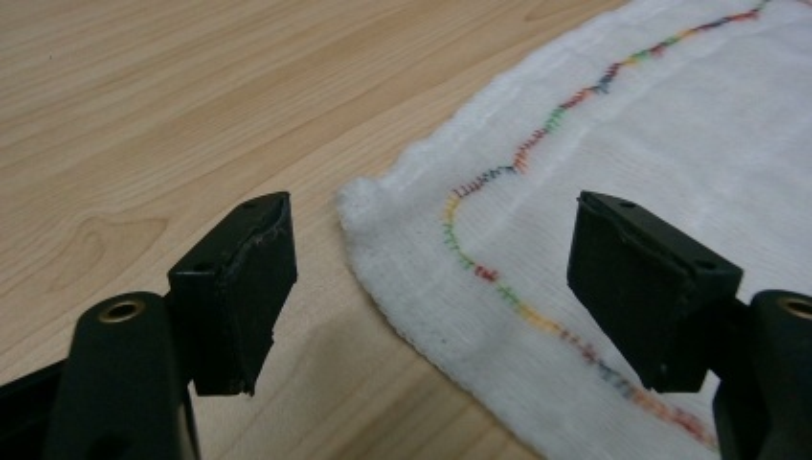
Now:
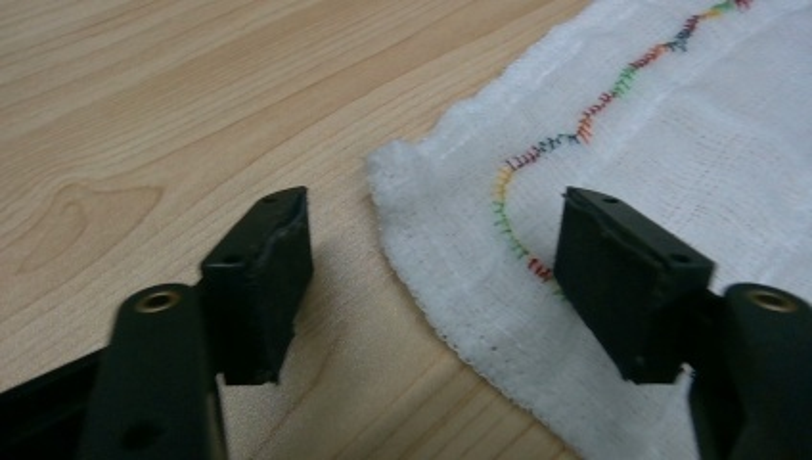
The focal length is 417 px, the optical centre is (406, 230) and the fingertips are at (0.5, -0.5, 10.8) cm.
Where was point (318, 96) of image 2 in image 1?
[298, 139]
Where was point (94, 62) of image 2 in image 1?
[110, 114]
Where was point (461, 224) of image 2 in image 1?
[416, 243]
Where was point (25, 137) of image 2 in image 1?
[53, 178]
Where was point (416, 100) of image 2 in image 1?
[380, 141]
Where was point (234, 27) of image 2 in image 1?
[228, 81]
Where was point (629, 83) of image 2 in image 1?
[558, 121]
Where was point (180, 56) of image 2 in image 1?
[183, 107]
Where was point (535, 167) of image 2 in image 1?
[478, 194]
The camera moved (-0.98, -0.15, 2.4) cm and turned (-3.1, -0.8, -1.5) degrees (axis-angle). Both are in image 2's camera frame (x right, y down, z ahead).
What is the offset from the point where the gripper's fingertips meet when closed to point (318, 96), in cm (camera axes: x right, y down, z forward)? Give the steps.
In image 1: (298, 139)
Lens distortion: small
With the camera's turn undone = (298, 139) rotated by (3.1, 0.8, 1.5) degrees = (306, 113)
Disparity in y = 113 - 96 = 17 px
Pixels from centre = 113 - 230 = -117 px
Depth = (focal length · move down - pixels from centre · move ahead) / disparity = (417 · (-0.15) - (-117) · 2.4) / 17 = (-62.55 - (-280.8)) / 17 = 218.25 / 17 = 12.8 cm
Right of the camera = (x - centre x) · depth / focal length = (318 - 406) · 12.8 / 417 = -2.7 cm
Down from the camera = (y - centre y) · depth / focal length = (96 - 230) · 12.8 / 417 = -4.1 cm
From the fingertips = (right, down, depth) - fingertips = (-2.7, -4.1, 12.8) - (0.5, -0.5, 10.8) = (-3.2, -3.6, 2.0) cm
Would the fingertips close on that exact spot? no
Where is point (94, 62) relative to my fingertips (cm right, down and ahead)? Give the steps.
In image 1: (110, 114)
Lens distortion: small
With the camera's turn undone = (110, 114) rotated by (3.1, 0.8, 1.5) degrees = (117, 83)
Disparity in x = 117 - 94 = 23 px
Pixels from centre = 117 - 406 = -289 px
Depth = (focal length · move right - pixels from centre · move ahead) / disparity = (417 · (-0.98) - (-289) · 2.4) / 23 = (-408.66 - (-693.6)) / 23 = 284.94 / 23 = 12.4 cm
Right of the camera ≈ -9.4 cm
Down from the camera ≈ -5.1 cm
From the fingertips = (right, down, depth) - fingertips = (-9.4, -5.1, 12.4) - (0.5, -0.5, 10.8) = (-9.9, -4.6, 1.6) cm
Would the fingertips close on that exact spot? no
